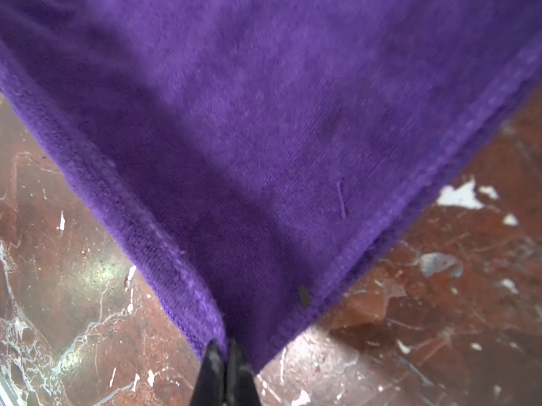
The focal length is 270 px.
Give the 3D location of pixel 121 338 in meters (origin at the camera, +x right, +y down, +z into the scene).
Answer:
(-0.096, 0.082, 0.162)

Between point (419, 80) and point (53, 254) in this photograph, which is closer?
point (419, 80)

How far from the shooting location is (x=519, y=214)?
0.10 metres

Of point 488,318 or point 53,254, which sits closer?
point 488,318

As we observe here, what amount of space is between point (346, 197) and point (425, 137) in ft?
0.10

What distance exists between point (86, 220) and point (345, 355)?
168mm

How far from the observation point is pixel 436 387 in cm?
11.1

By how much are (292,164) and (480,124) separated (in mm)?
59

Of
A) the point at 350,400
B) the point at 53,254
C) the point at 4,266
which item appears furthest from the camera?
the point at 4,266

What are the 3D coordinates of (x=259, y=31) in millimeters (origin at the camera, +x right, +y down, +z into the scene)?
(-5, -64, 108)

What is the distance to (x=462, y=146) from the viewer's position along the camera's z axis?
101mm

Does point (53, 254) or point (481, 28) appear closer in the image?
point (481, 28)

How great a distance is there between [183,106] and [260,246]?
7.0cm

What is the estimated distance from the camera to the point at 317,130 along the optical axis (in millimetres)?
107

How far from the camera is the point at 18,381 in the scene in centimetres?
20.9

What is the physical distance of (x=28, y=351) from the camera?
0.20 metres

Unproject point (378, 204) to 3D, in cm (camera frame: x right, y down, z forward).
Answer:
(3.8, 0.0, 10.9)

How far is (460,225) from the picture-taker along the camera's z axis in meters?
0.10

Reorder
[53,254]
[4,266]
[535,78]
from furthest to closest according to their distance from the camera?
1. [4,266]
2. [53,254]
3. [535,78]

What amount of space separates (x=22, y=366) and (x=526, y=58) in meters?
0.36

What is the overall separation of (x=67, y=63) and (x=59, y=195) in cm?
9.6

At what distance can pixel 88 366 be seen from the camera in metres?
0.17

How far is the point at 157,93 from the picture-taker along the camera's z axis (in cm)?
12.5
